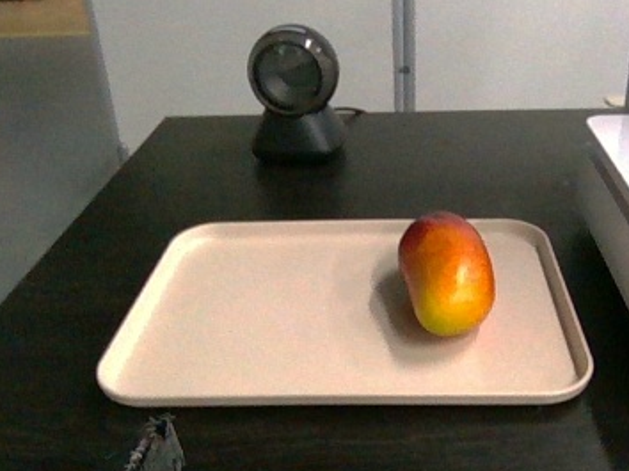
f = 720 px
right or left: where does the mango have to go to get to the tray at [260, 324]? Left.
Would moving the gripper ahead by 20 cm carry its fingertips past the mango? No.
